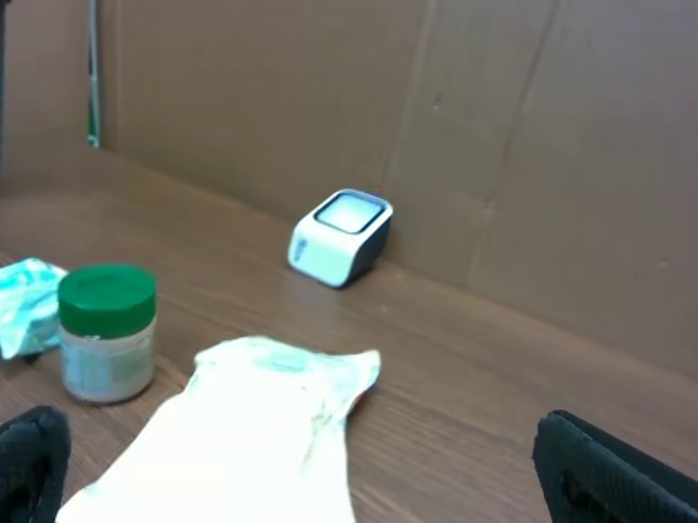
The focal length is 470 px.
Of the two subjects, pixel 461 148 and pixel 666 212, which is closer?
pixel 666 212

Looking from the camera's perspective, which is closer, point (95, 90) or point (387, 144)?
point (387, 144)

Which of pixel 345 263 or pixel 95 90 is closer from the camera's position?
pixel 345 263

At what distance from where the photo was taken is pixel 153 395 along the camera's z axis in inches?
13.79

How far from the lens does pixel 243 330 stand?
1.491 ft

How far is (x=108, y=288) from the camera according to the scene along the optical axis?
12.60 inches

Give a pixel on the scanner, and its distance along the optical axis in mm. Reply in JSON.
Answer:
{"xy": [343, 237], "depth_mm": 568}

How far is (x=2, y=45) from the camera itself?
534 millimetres

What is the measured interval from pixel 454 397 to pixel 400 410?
0.061 m

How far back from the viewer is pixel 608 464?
0.079m

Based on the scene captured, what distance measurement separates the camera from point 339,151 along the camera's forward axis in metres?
0.695

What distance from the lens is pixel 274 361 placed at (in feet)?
1.213

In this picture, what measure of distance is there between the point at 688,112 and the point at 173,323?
0.547 metres

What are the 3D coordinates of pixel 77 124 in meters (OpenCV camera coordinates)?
(-0.620, -0.314, 1.025)

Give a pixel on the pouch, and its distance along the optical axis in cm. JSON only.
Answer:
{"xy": [245, 435], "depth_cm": 30.2}

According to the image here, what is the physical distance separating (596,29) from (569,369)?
35.7 cm

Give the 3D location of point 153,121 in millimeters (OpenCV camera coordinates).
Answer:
(-387, -277, 899)

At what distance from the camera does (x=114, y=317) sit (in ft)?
0.993

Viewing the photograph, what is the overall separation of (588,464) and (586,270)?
1.783ft
